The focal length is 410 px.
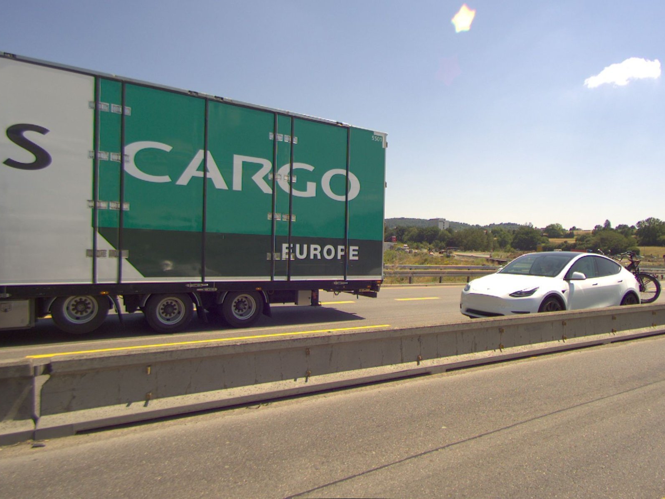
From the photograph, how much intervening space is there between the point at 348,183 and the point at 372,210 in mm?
857

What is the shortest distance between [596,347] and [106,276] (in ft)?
25.9

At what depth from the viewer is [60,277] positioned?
645 cm

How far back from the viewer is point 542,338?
6174 mm

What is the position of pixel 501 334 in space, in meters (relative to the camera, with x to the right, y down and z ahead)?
(2.42, 1.17, 5.73)

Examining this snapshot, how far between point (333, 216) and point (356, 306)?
111 inches

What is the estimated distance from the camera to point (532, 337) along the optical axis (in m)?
6.09

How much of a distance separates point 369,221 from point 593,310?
4626mm

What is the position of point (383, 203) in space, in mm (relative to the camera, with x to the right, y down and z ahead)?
(1187, -1007, 9366)

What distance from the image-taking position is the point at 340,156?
877 cm

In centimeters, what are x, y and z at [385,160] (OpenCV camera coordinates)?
(122, -198, 937)

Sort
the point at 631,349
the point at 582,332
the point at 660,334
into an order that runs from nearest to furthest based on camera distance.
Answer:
the point at 631,349 < the point at 582,332 < the point at 660,334

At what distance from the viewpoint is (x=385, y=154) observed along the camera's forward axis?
30.7 feet

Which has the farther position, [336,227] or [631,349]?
[336,227]

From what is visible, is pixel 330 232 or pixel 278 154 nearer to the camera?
pixel 278 154

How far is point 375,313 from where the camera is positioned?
30.8ft

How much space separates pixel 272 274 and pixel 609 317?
6.29 metres

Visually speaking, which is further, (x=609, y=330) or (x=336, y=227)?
(x=336, y=227)

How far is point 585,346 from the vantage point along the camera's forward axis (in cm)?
645

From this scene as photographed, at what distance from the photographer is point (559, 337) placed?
6368 mm

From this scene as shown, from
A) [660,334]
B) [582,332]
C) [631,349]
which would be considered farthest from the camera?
[660,334]

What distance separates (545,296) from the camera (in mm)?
7575

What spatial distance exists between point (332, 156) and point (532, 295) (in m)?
4.79
